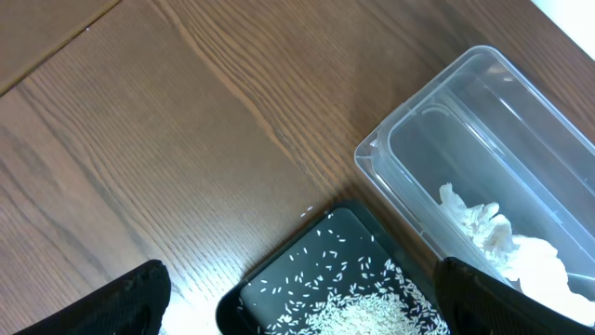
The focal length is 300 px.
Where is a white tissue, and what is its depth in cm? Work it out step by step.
Location: (522, 255)
Endpoints: (502, 274), (533, 238)
Size in pixels = √((533 − 502)² + (274 − 238)²) = 48 px
Real size ≈ 4.9 cm
Depth = focal length × real size ÷ size in pixels = 300 × 4.9 ÷ 48 = 30.6 cm
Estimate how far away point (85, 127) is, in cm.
36.2
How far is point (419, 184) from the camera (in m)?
0.342
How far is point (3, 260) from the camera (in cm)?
34.4
